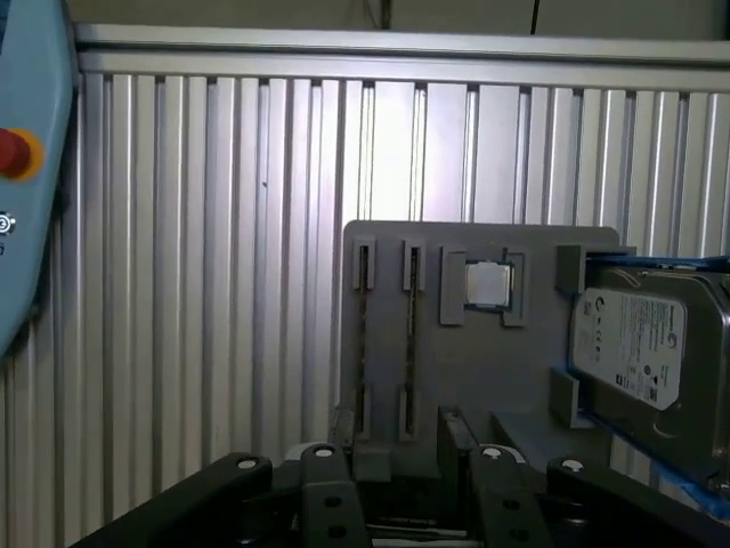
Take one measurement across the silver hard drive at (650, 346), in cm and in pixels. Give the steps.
True span ≈ 9.9 cm
Opposite edges: (650, 268), (650, 453)
Apparent span = 453 - 268 = 185 px
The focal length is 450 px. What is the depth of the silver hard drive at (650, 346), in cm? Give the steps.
Distance = focal length * true span / apparent span = 450 * 9.9 / 185 = 24.1 cm
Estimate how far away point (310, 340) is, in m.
0.348
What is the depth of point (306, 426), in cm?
35.1
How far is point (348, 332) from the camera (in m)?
0.338
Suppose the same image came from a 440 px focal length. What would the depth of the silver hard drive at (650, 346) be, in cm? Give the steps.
Distance = focal length * true span / apparent span = 440 * 9.9 / 185 = 23.5 cm
